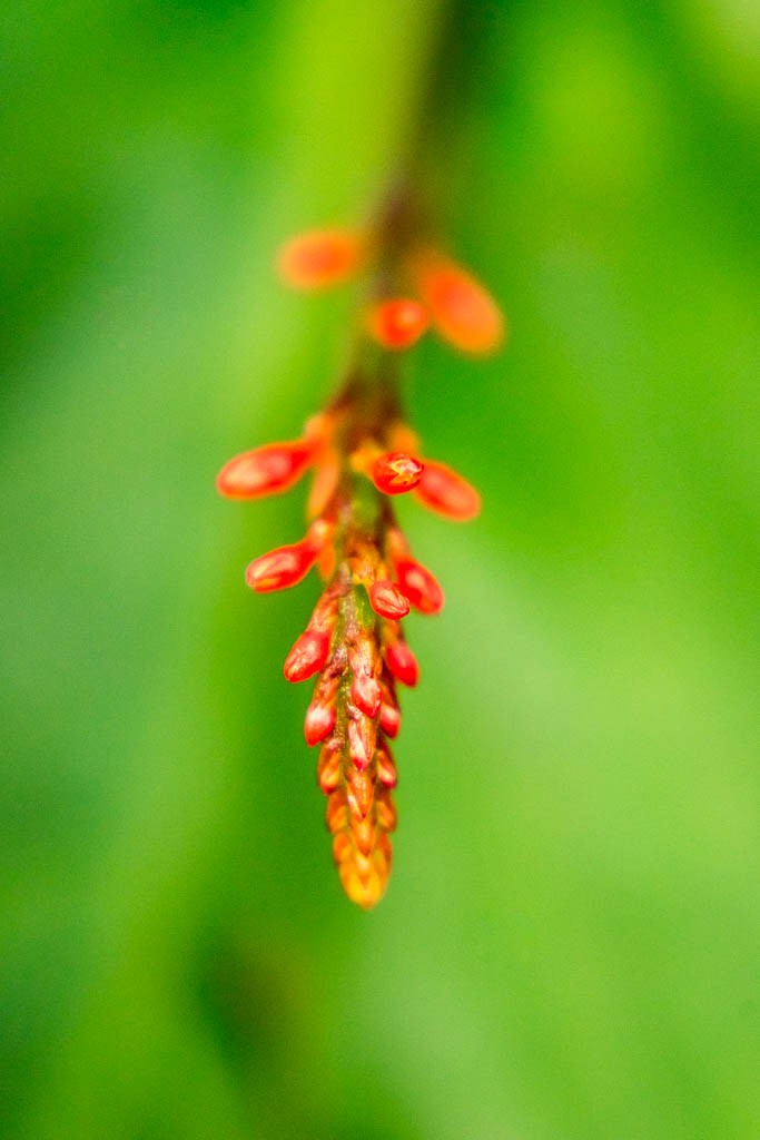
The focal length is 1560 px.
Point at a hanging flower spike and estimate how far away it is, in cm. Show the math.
Position in the image: (363, 531)
Opposite edges: (348, 896), (381, 231)
Size in the image = sqrt((381 - 348)^2 + (896 - 231)^2) = 666 px
Physical size ≈ 5.0 cm
Distance from the camera = focal length * physical size / size in the image = 1560 * 5.0 / 666 = 11.7 cm
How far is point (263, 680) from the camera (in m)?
0.166
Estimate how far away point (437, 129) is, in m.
0.171
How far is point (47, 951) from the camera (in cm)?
16.1
